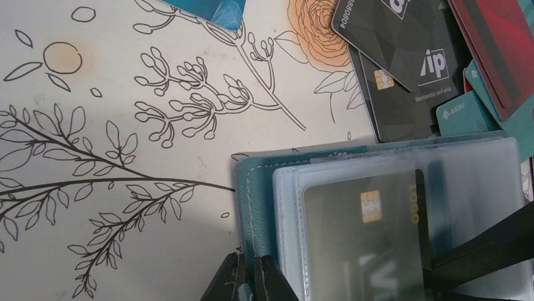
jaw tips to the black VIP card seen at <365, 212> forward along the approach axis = 0.7 inches.
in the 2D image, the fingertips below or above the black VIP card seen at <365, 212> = Below.
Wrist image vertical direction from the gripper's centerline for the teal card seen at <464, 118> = Up.
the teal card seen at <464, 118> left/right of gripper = Right.
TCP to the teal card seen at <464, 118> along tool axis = 3.0 inches.
